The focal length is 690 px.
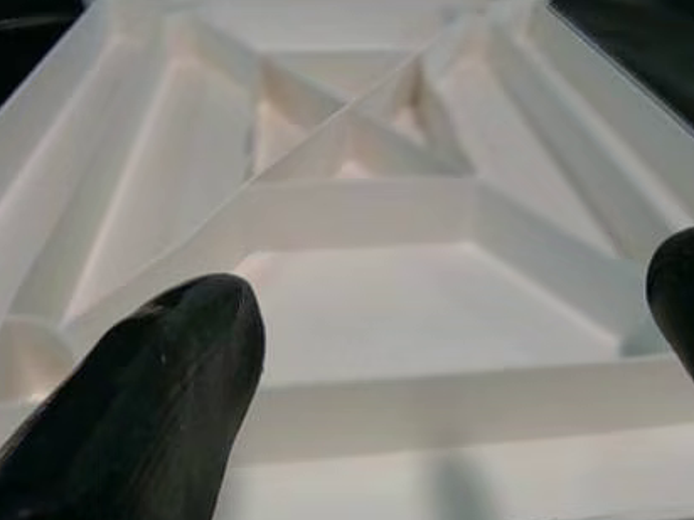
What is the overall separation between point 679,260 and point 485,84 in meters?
0.381

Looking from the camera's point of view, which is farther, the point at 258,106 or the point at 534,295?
the point at 258,106

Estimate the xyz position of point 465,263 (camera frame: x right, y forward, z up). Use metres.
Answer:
(0.054, 0.307, -0.001)

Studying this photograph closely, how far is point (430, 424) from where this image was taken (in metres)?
0.201

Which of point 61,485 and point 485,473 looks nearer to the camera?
point 61,485

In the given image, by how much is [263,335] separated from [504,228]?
225 mm

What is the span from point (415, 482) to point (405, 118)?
10.50 inches

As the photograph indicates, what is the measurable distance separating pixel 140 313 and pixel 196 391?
0.013 meters

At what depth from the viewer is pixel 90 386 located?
0.071 m

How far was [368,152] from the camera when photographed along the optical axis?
36.7 cm

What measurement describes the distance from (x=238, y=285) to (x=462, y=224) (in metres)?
0.227

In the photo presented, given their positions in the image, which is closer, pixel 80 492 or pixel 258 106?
pixel 80 492

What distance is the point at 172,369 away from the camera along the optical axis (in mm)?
76

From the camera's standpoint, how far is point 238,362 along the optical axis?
0.309ft

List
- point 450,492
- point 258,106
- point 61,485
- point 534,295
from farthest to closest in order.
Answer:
1. point 258,106
2. point 534,295
3. point 450,492
4. point 61,485

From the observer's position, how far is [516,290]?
0.290 metres

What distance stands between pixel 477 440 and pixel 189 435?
13.8 cm

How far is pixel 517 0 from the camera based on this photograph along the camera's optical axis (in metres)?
0.520

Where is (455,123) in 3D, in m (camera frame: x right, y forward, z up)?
(0.062, 0.378, 0.077)

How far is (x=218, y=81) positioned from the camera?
0.450m

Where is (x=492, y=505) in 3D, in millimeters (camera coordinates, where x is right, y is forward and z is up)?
(39, 182, -65)

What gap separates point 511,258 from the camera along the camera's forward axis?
1.001 ft

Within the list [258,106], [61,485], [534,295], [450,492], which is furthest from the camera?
[258,106]
